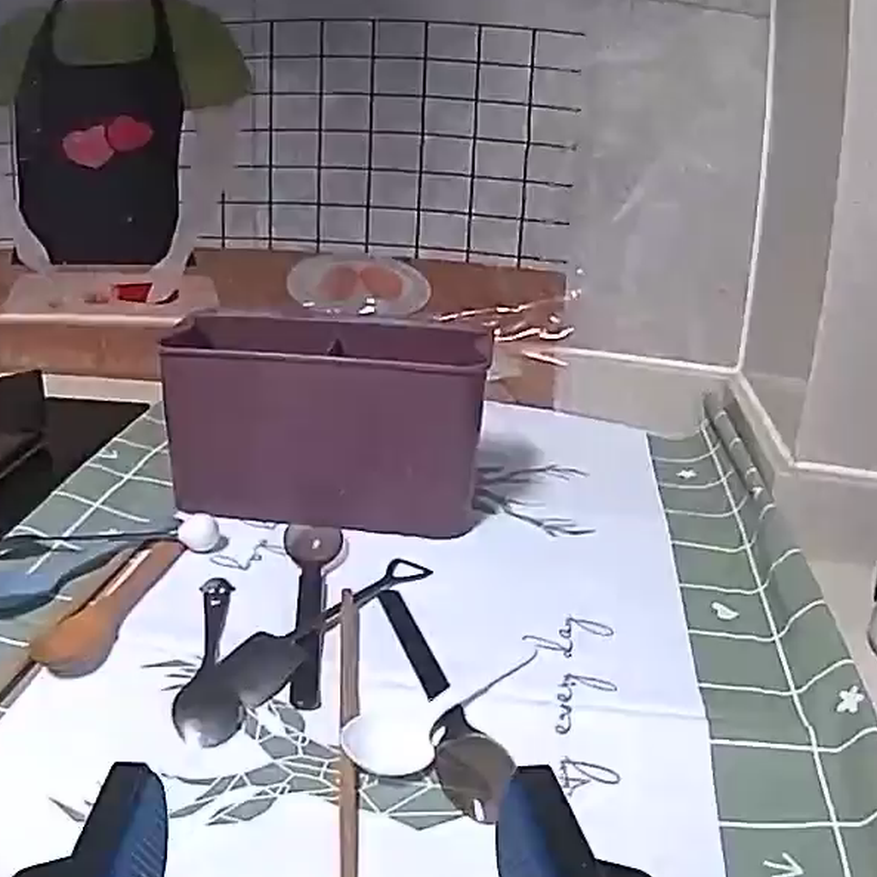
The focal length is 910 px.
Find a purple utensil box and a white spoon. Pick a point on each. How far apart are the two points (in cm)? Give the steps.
Purple utensil box: at (296, 420), depth ≈ 50.8 cm
White spoon: at (386, 740), depth ≈ 36.2 cm
Difference across the image ≈ 15.5 cm
Depth difference = 50.8 - 36.2 = 14.6 cm
Total distance = sqrt(difference across the image^2 + depth difference^2) = sqrt(15.5^2 + 14.6^2) = 21.3 cm
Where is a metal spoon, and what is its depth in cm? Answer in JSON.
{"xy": [188, 720], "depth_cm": 37.5}
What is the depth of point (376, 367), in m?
0.482
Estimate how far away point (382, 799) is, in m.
0.337
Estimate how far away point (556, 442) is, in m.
0.666
